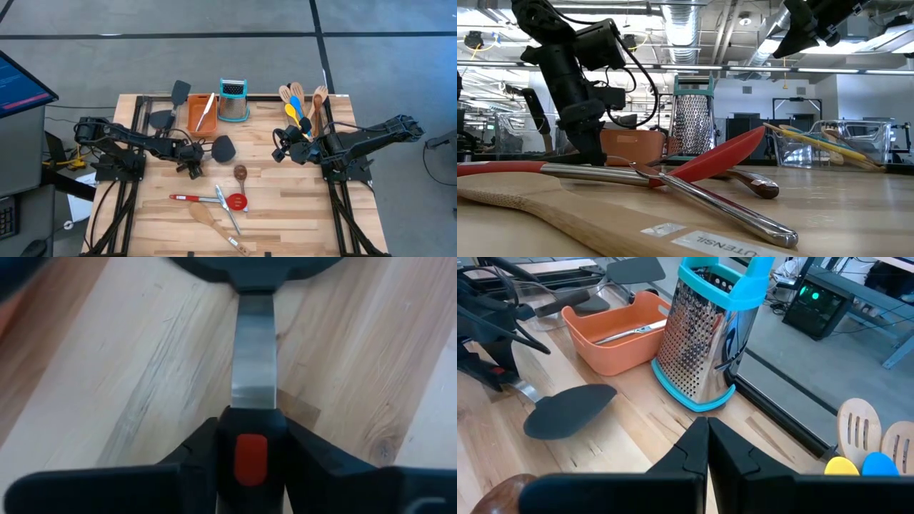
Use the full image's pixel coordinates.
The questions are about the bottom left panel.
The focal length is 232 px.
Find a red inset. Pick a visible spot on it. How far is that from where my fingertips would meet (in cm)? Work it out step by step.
Where the fingertips would meet: pixel (251, 428), depth: about 11.0 cm
Red inset: pixel (250, 460), depth: about 8.1 cm
Forward = object depth - fingertip depth = 8.1 - 11.0 = -2.9 cm
Right of the fingertips: about -0.3 cm
Down from the fingertips: about 0.7 cm
Total distance = sqrt(forward^2 + right^2 + down^2) = sqrt((-2.9)^2 + (-0.3)^2 + 0.7^2) = 3.0 cm
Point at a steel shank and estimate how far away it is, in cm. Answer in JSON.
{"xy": [254, 358], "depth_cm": 9.4}
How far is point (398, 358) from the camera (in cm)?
11.5
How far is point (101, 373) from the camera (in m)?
0.109
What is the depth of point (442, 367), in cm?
11.5
